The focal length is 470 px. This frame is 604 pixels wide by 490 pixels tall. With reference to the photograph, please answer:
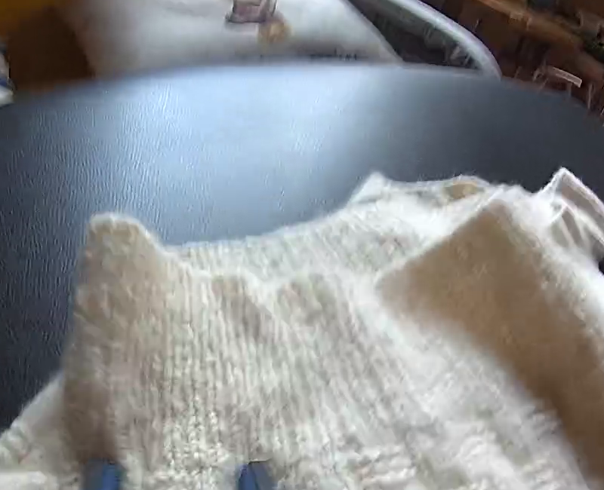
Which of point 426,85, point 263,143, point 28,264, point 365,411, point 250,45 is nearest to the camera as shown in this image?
point 365,411

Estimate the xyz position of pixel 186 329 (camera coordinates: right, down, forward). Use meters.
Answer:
(-0.039, 0.028, 0.152)

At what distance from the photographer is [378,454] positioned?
0.136 meters

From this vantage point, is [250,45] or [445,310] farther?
[250,45]

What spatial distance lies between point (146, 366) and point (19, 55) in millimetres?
794

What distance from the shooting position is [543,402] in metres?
0.166

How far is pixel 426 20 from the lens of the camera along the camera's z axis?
2.399 feet

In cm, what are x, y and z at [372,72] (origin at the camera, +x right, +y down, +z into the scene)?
(7.5, -16.8, 43.2)

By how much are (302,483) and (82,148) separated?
230 mm

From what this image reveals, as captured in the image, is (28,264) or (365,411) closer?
(365,411)

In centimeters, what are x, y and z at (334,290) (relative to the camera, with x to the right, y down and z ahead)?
(1.3, 1.7, 18.4)

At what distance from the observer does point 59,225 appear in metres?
0.214

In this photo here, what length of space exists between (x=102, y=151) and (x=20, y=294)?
11.2cm

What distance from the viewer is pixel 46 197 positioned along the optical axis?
22.6 centimetres

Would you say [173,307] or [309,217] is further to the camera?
[309,217]

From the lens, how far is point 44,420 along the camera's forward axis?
121mm

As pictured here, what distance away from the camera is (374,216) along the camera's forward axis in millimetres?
233

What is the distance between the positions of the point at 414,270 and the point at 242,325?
0.264 feet

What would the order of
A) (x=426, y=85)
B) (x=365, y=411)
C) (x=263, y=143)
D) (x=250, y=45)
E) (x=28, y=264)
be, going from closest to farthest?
1. (x=365, y=411)
2. (x=28, y=264)
3. (x=263, y=143)
4. (x=426, y=85)
5. (x=250, y=45)

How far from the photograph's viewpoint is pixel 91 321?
0.138 m

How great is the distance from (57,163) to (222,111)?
11.7cm

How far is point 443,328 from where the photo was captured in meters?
0.182

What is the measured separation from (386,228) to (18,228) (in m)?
0.184
